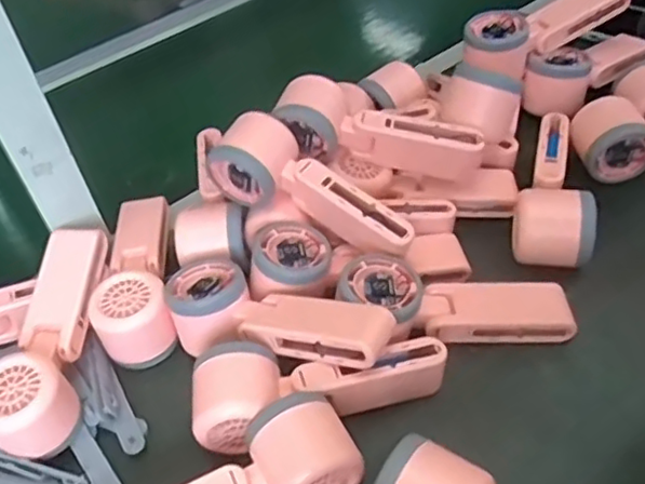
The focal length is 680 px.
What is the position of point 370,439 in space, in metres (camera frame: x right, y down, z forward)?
(0.032, 0.134, 0.461)

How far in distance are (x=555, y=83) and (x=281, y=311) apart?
362 millimetres

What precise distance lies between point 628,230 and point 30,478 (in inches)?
18.86

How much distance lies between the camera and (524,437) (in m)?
0.440

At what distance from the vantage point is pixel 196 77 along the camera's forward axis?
84.81 inches

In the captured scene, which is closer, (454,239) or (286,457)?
(286,457)

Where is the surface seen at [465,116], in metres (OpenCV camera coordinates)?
(0.118, -0.105, 0.568)

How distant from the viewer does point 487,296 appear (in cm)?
49.4

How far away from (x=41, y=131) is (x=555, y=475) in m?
0.410

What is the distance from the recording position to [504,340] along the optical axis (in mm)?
488

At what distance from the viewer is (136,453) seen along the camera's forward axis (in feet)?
1.474

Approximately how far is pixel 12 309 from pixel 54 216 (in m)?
0.077

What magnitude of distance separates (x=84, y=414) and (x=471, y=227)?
13.30 inches

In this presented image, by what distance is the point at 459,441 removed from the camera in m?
0.449

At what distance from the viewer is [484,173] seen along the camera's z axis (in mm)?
586

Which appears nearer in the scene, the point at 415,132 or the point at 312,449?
the point at 312,449

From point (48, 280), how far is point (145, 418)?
124 millimetres

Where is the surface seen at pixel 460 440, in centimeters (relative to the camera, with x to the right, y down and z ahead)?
(9.1, 13.0, 44.9)

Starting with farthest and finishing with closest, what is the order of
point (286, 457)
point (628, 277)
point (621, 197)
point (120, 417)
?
point (621, 197) → point (628, 277) → point (120, 417) → point (286, 457)

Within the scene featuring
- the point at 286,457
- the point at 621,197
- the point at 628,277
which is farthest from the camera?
the point at 621,197

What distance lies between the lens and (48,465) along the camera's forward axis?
1.439 ft

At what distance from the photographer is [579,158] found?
0.596m

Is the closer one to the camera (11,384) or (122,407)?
(11,384)
